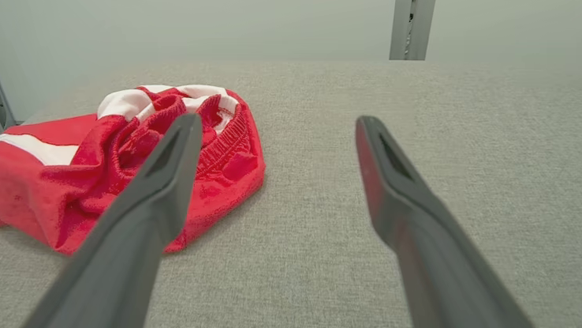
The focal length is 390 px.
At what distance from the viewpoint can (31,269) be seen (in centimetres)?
25.2

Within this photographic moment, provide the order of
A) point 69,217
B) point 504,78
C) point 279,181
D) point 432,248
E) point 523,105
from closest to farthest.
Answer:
point 432,248
point 69,217
point 279,181
point 523,105
point 504,78

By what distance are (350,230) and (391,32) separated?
0.63m

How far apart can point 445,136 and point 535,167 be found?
0.07 meters

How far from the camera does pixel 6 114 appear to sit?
951 mm

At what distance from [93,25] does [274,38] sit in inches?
16.47

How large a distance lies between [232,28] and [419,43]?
0.40m

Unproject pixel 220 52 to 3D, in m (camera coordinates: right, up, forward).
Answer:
(-0.159, 0.252, 0.838)

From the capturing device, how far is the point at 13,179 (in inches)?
9.33

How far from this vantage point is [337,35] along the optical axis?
80.4cm

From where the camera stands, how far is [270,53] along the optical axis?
0.82 metres

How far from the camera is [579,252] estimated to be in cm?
26.1

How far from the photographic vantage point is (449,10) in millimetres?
762

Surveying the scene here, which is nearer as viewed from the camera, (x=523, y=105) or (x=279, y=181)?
(x=279, y=181)

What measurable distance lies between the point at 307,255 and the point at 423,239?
191mm

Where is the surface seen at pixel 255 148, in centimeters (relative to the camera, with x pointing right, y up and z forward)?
(-3.0, 1.3, 32.6)

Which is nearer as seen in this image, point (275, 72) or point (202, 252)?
point (202, 252)

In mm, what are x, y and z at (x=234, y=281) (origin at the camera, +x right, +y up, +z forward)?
(-35, -72, 249)

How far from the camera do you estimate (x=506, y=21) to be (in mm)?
769

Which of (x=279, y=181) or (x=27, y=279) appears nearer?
(x=27, y=279)

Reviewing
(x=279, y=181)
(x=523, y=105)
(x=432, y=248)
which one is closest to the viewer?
(x=432, y=248)

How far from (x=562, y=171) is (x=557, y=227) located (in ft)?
0.21

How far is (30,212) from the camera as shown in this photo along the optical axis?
24.3 centimetres
